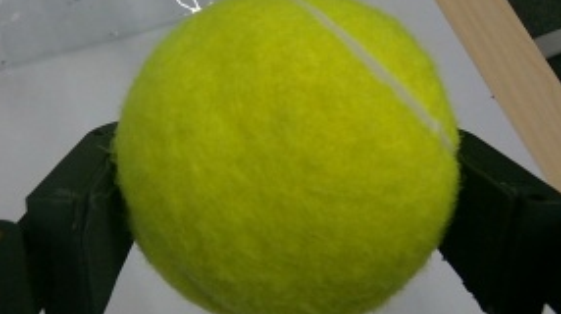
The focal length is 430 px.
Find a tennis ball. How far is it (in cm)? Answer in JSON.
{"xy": [285, 138], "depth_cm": 6.2}
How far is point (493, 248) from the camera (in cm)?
7.4
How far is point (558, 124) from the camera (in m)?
0.350
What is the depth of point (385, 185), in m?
0.063
